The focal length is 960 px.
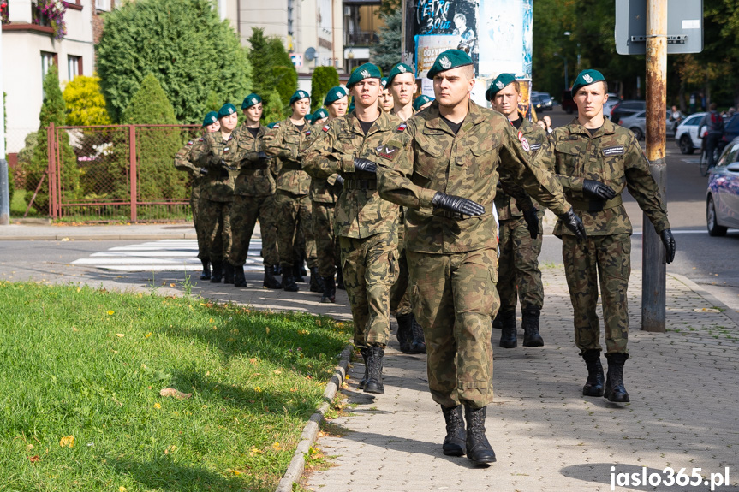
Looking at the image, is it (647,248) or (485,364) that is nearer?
(485,364)

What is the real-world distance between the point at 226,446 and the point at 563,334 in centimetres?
464

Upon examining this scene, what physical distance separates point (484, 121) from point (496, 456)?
1.92m

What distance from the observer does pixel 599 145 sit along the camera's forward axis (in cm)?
682

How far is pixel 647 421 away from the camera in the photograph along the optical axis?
6137 mm

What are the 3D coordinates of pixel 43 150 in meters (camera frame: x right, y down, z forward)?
(-7.32, -2.15, 21.62)

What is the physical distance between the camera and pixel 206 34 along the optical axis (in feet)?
80.5

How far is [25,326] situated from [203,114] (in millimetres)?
16826

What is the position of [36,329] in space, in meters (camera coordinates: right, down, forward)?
(-2.80, 0.70, 8.09)

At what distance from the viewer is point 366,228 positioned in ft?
23.4

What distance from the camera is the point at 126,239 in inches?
756

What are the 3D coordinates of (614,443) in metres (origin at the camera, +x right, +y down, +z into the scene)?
(1.44, 1.16, 5.66)

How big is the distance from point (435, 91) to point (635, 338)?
435 centimetres

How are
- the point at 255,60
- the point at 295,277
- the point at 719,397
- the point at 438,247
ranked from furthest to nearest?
the point at 255,60 → the point at 295,277 → the point at 719,397 → the point at 438,247

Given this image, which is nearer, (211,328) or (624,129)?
(624,129)

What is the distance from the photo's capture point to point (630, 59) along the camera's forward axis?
60.7 meters

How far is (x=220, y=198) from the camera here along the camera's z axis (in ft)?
40.4

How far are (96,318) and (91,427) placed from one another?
342 centimetres

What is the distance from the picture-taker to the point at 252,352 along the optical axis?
7848 mm

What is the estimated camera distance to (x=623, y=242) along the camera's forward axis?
675 centimetres

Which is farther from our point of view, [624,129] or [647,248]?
[647,248]

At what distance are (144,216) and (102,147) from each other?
5.89ft

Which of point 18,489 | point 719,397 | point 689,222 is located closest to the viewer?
point 18,489
